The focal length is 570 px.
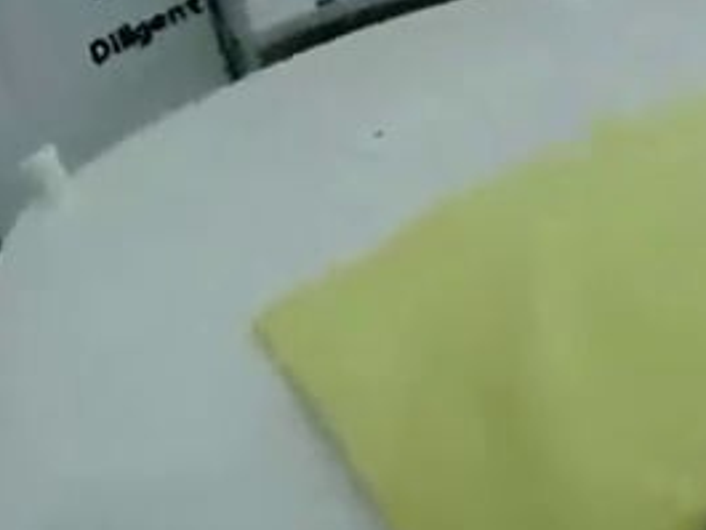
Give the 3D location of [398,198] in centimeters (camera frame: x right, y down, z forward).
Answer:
(2.8, -4.3, 36.8)

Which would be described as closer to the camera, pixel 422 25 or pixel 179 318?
pixel 179 318

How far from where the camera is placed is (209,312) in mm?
337

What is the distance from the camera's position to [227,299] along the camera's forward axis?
34.0 centimetres

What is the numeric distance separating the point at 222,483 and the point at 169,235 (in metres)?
0.287

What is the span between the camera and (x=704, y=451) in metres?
0.143

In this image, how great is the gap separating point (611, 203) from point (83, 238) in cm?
52.7

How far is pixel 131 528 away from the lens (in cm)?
22.2

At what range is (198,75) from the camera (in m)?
2.448

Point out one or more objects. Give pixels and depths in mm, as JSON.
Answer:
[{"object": "pale yellow garment", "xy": [616, 347], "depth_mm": 192}, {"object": "white round table", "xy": [97, 494], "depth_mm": 249}]

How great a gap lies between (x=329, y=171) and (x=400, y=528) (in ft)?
1.070

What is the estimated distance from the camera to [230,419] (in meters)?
0.253

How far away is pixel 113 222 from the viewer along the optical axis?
0.569 meters

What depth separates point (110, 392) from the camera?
1.025 feet

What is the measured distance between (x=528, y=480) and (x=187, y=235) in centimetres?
35.8

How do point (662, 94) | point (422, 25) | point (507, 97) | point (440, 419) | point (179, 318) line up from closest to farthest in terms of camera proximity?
point (440, 419) < point (179, 318) < point (662, 94) < point (507, 97) < point (422, 25)

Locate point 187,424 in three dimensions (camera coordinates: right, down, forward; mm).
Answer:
(-85, 72, 262)

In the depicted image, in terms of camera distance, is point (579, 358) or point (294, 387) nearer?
point (579, 358)
